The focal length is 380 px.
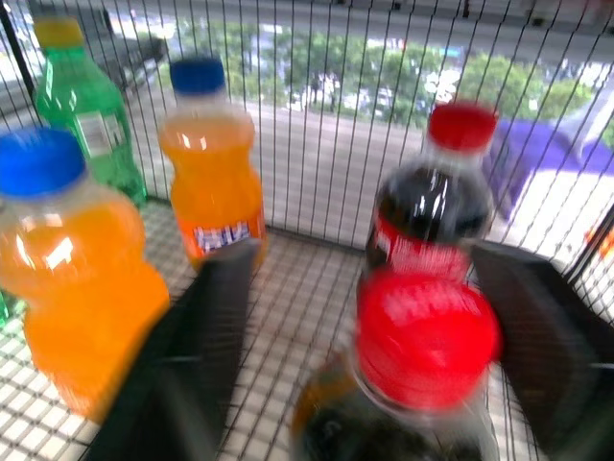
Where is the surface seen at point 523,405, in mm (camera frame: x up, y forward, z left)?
(-33, 71, -42)

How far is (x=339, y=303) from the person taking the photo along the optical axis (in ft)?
0.974

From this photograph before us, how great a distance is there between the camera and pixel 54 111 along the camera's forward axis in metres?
0.273

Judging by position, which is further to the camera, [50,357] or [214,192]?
[214,192]

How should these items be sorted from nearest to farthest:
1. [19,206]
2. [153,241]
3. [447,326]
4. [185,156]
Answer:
[447,326]
[19,206]
[185,156]
[153,241]

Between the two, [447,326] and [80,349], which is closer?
[447,326]

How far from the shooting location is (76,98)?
27.6 centimetres

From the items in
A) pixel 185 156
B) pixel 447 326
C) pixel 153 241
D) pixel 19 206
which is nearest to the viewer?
pixel 447 326

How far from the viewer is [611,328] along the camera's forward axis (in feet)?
0.206

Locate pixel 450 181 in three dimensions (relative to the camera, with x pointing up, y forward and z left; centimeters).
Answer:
(2.4, 18.3, -7.2)

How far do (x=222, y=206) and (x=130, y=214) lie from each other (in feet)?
0.296

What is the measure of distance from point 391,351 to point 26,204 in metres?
0.127

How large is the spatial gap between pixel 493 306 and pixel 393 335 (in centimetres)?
2.5

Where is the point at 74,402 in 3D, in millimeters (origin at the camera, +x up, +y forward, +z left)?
(-84, 181, 110)

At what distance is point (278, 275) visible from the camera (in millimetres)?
316

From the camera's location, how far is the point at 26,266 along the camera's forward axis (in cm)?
13.7

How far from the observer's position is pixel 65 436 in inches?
8.21

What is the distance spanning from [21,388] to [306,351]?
0.586ft

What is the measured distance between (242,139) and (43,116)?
161 millimetres

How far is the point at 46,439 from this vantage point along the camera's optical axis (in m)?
0.207

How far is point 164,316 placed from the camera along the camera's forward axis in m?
0.069

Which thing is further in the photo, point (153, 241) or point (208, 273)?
point (153, 241)

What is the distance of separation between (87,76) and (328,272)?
9.53 inches
